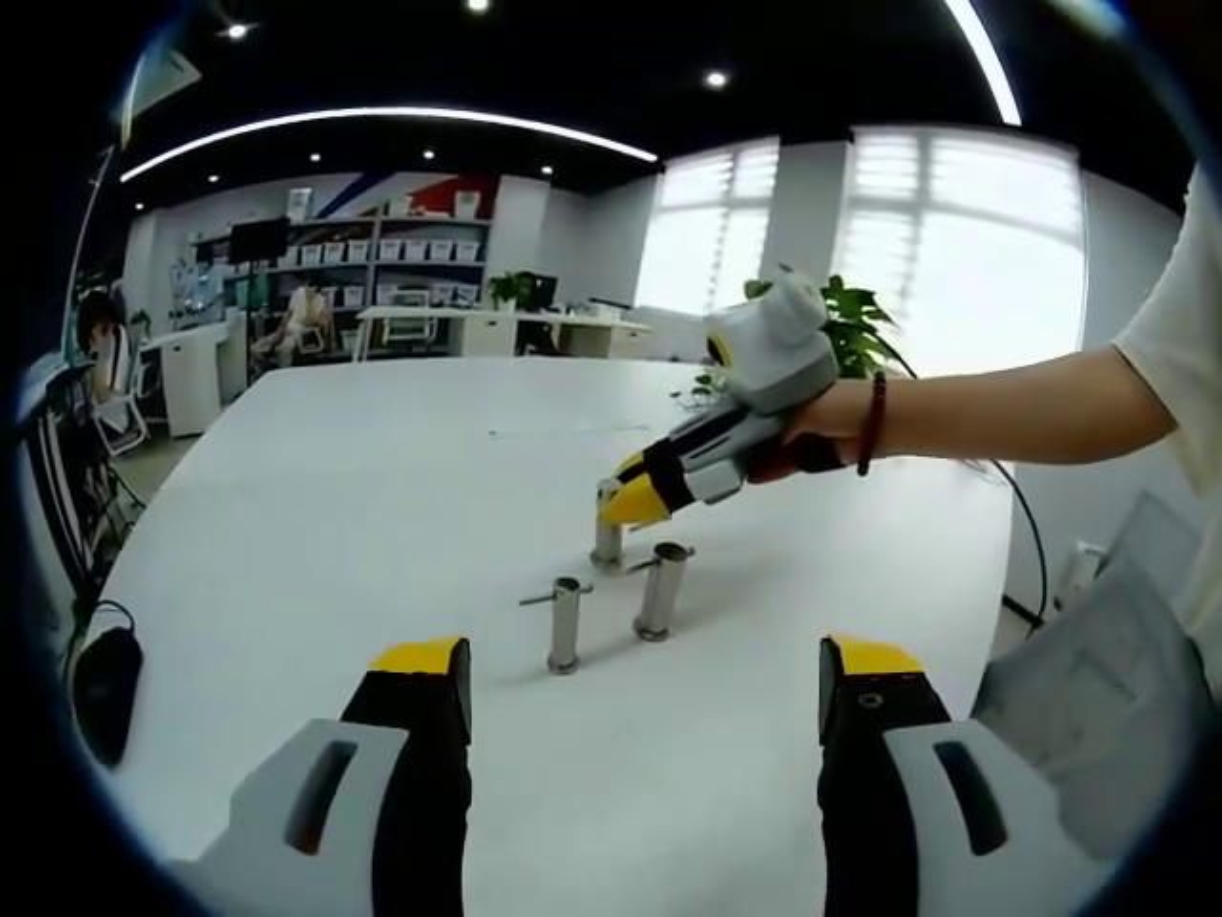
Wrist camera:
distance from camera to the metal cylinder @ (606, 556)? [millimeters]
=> 305 mm.
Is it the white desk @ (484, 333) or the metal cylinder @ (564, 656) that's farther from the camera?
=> The white desk.
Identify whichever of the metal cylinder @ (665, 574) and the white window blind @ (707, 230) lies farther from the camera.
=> The white window blind.
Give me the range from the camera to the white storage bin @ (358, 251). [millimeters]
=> 3423 mm.
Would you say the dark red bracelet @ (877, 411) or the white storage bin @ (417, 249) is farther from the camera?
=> The white storage bin.
